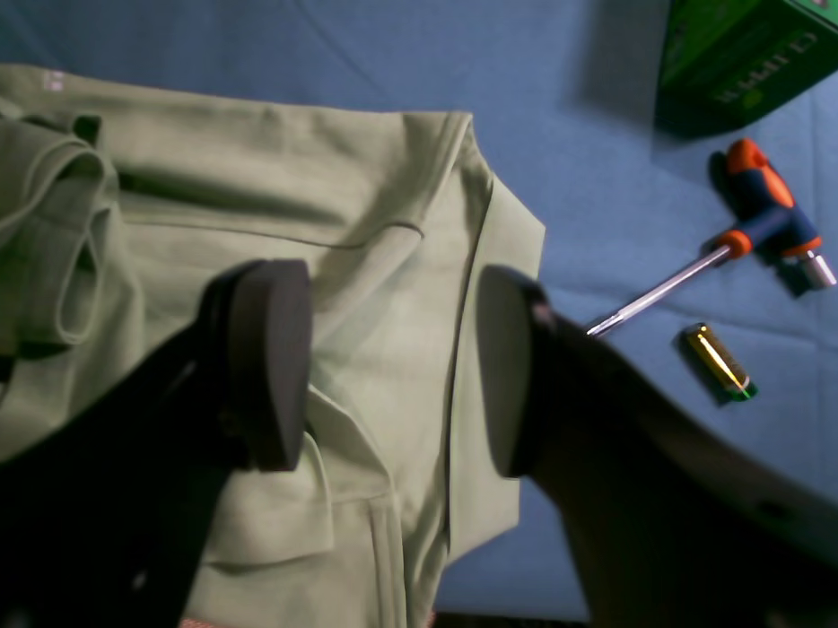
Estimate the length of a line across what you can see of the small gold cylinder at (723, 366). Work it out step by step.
Real size ≈ 5.1 cm
Endpoints: (690, 327), (749, 398)
Apparent size = √((749 - 690)² + (398 - 327)²) = 92 px
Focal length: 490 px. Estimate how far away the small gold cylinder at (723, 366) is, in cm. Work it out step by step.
Distance = focal length × real size / apparent size = 490 × 5.1 / 92 = 27.2 cm
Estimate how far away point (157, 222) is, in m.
0.220
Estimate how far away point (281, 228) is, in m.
0.231
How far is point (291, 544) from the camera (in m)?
0.200
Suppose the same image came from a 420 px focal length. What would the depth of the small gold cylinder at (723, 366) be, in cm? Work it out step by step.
Distance = focal length × real size / apparent size = 420 × 5.1 / 92 = 23.3 cm
